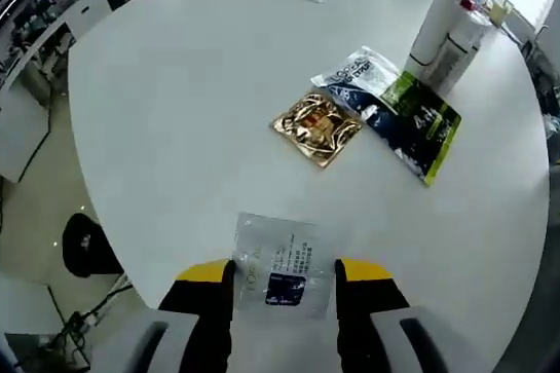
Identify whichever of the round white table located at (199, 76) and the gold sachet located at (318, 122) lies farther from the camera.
the round white table
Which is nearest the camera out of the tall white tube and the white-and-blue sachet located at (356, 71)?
the tall white tube
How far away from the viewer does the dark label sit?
around 4.0 in
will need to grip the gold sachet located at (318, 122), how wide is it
around 2.3 in
